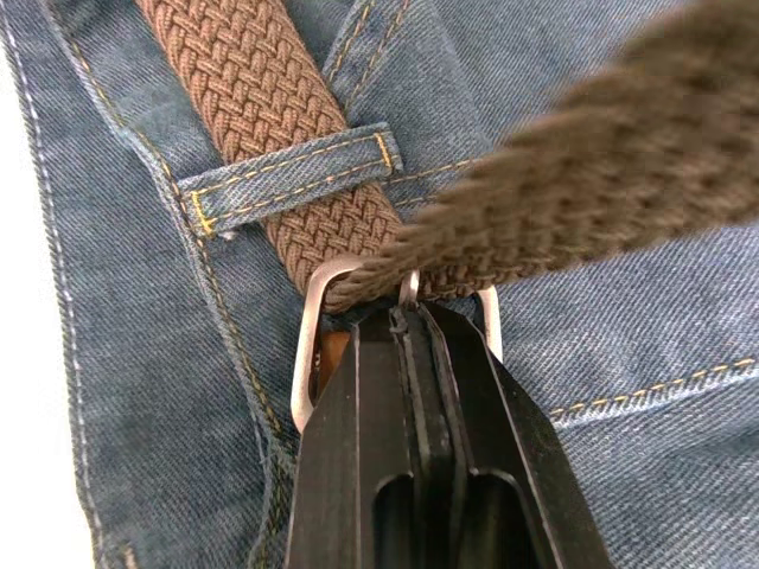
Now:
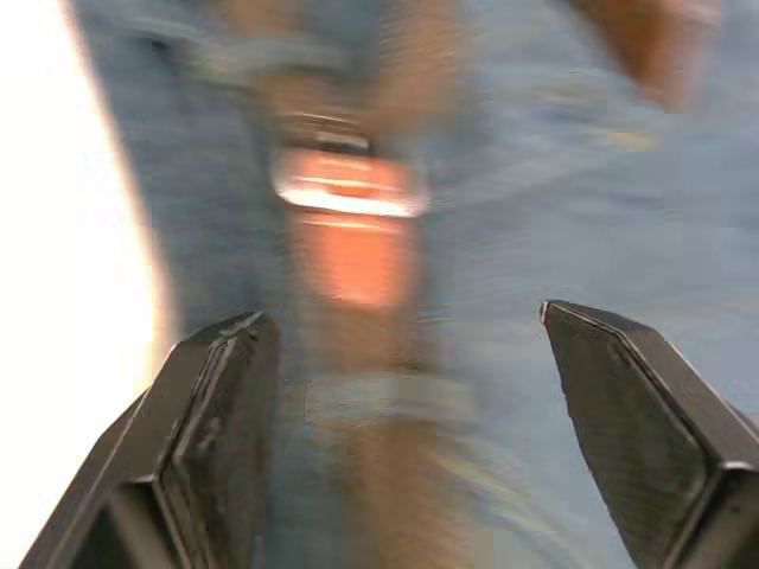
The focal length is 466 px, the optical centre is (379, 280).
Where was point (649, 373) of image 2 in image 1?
on the gripper
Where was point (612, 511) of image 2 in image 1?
on the gripper
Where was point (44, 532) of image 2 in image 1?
on the gripper
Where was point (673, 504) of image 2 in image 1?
on the gripper
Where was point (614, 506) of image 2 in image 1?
on the gripper
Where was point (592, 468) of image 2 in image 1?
on the gripper
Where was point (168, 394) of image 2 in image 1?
on the gripper
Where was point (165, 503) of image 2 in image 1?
on the gripper
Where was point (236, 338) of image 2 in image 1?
on the gripper
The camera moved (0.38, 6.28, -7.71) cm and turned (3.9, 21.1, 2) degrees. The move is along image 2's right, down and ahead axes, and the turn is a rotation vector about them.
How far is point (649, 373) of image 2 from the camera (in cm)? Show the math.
In image 1: it moves with the camera, so can't triangulate
Estimated depth ≈ 6.7 cm
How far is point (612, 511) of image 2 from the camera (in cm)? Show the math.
In image 1: it moves with the camera, so can't triangulate
Estimated depth ≈ 7.7 cm
